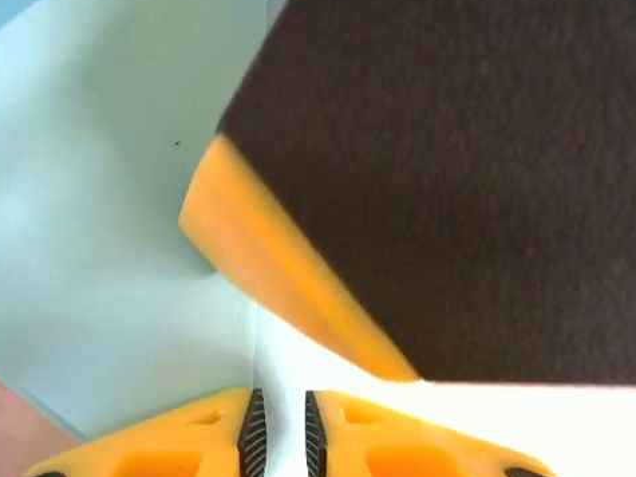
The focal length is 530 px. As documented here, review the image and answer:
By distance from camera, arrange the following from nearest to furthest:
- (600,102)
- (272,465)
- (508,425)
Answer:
(600,102) < (272,465) < (508,425)

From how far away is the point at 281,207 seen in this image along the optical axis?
0.159 feet

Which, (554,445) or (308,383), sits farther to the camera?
(554,445)

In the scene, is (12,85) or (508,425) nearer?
(12,85)

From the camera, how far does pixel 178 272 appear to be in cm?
8.4

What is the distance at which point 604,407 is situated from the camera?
16.8 centimetres

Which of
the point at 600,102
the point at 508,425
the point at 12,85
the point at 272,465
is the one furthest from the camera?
the point at 508,425

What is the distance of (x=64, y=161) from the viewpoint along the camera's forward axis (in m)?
0.072

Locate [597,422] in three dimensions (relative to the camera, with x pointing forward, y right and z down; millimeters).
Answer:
(166, 84, 55)

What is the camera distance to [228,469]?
6.3 centimetres

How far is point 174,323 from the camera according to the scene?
85 millimetres

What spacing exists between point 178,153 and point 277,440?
55 millimetres

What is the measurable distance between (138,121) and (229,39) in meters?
0.021

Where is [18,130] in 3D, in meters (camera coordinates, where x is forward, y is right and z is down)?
(0.069, -0.041, -0.015)

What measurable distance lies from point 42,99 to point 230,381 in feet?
0.179

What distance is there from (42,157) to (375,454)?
0.199 feet

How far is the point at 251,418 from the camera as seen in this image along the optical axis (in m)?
0.080

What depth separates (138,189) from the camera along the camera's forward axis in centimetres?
7.9

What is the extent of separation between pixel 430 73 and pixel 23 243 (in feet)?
0.198

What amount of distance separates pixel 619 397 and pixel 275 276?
158 mm

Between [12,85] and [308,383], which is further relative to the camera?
[308,383]

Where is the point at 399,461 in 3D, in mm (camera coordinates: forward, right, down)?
(71, 11, 29)

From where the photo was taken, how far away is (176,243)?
8.3cm
